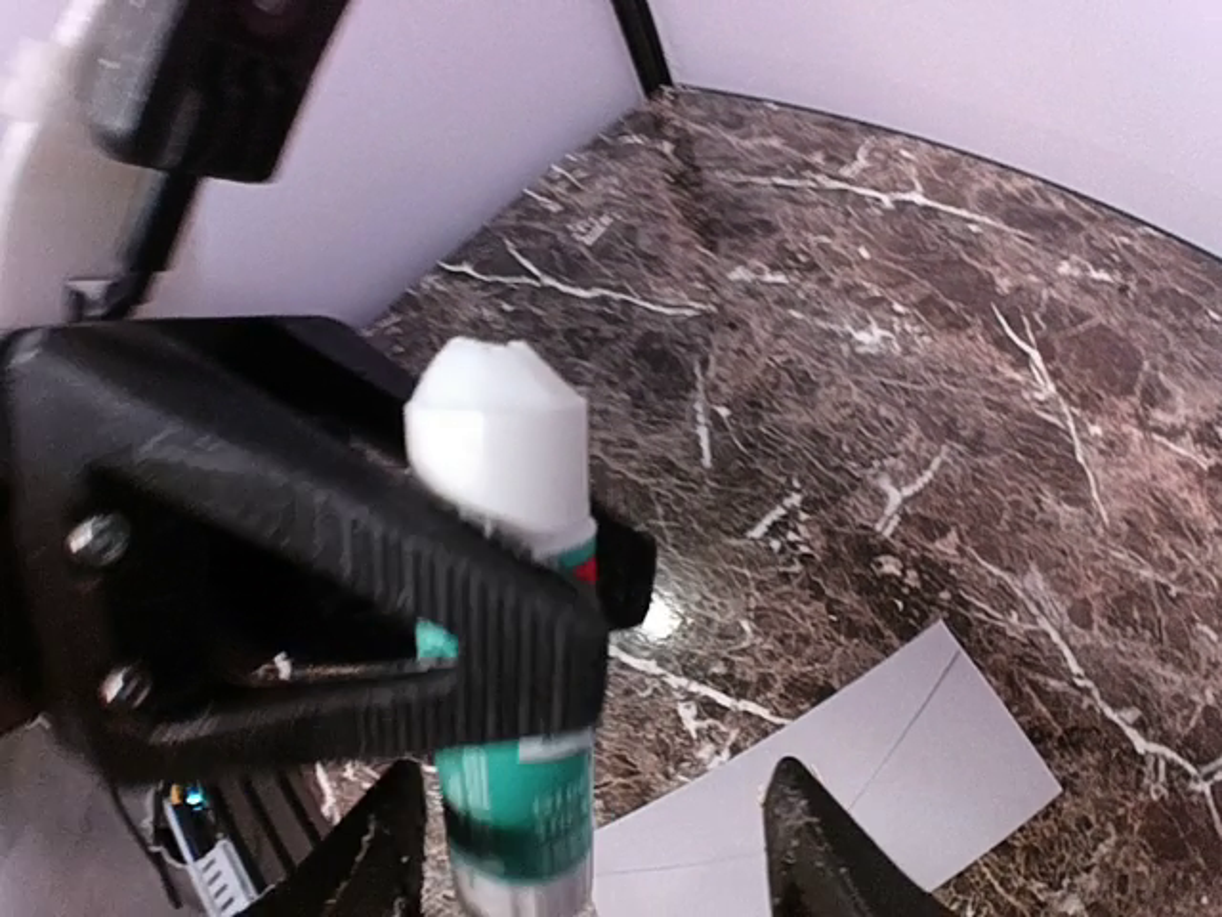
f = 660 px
<question>Suppose the image is mirrored across its vertical midline. Is the envelope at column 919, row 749 then right or left of centre?</question>
<answer>left</answer>
<question>Which one, the small white cap at column 499, row 444 or the envelope, is not the leftmost of the two?</question>
<answer>the envelope</answer>
<question>If your eyes travel down the frame, which of the small white cap at column 499, row 444 or the envelope is the final one they meet?</question>
<answer>the envelope</answer>
